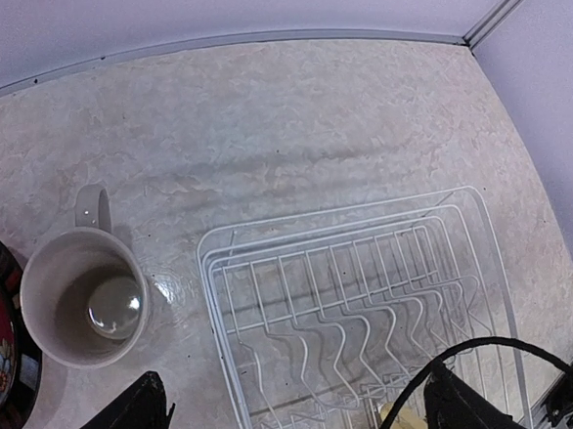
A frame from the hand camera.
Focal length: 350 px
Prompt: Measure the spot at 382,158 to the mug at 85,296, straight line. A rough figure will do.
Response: 40 cm

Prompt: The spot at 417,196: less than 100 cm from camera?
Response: Yep

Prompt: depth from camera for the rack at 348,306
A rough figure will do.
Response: 38 cm

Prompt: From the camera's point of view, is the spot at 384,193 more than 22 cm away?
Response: Yep

